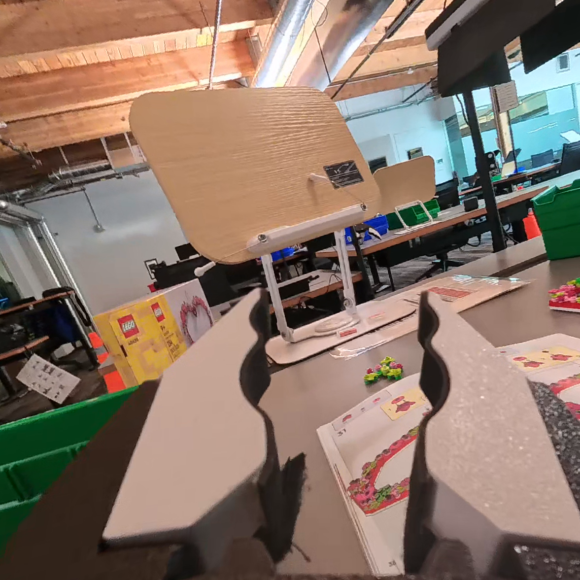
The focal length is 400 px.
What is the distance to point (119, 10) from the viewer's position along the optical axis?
4265 millimetres

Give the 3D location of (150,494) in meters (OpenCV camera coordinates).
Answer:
(-0.023, 0.035, 0.067)

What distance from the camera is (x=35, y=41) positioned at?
164.11 inches

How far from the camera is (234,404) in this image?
0.281ft

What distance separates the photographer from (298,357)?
0.540m

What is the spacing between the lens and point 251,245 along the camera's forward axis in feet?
1.731

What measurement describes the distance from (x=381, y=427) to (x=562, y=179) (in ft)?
10.447

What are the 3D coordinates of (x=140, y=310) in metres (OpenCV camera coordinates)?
(-0.149, 0.027, 0.437)

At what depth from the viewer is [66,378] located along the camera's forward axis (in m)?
3.934

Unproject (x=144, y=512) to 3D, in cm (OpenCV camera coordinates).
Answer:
(-2.3, 3.7, 6.4)

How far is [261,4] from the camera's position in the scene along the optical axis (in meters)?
4.578

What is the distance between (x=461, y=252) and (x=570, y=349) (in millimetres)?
4929

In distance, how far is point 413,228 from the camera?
1.965m

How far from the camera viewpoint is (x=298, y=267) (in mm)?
4118
